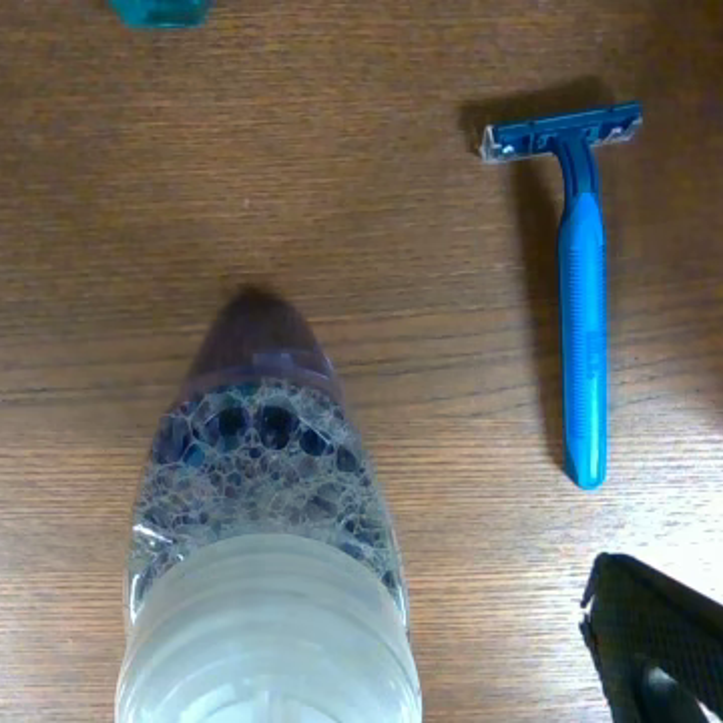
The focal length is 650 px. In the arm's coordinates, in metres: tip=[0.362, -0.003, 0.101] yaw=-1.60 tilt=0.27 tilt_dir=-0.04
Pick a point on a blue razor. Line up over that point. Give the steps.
Blue razor: at (559, 133)
Where the gripper would land: (275, 593)
Offset right in the image ~ 0.078 m
Offset up in the image ~ 0.081 m
Image right, in the arm's axes = (cos(yaw), sin(yaw)) = (cos(-1.60), sin(-1.60)) = (-0.029, -1.000)
Image up, in the arm's axes = (-sin(yaw), cos(yaw)) = (1.000, -0.029)
Move = offset right * image right + offset up * image up = 0.078 * (-0.029, -1.000) + 0.081 * (1.000, -0.029) = (0.079, -0.080) m
Target = tip + move = (0.362, -0.003) + (0.079, -0.080) = (0.441, -0.083) m
Distance to move = sqrt(0.079**2 + (-0.080)**2) = 0.112 m
Already lined up (within 0.02 m)? 0.112 >= 0.02, so no
